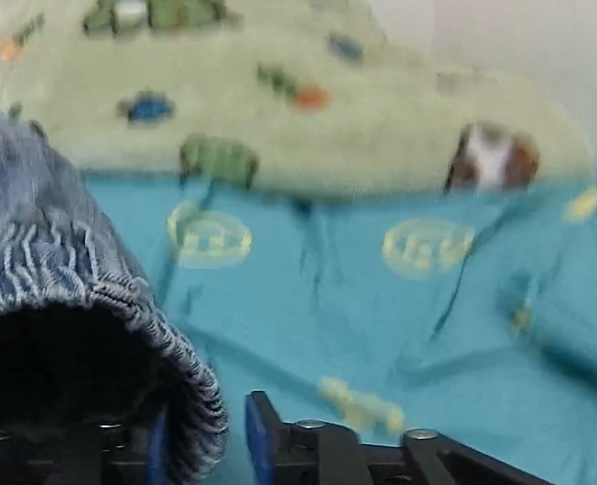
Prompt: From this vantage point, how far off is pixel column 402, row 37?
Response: 112.2 cm

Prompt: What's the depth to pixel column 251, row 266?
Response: 34.8 cm

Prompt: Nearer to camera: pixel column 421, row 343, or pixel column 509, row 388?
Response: pixel column 509, row 388

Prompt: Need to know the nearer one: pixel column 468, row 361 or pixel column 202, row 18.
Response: pixel column 468, row 361

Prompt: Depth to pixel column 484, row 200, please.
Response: 42.9 cm

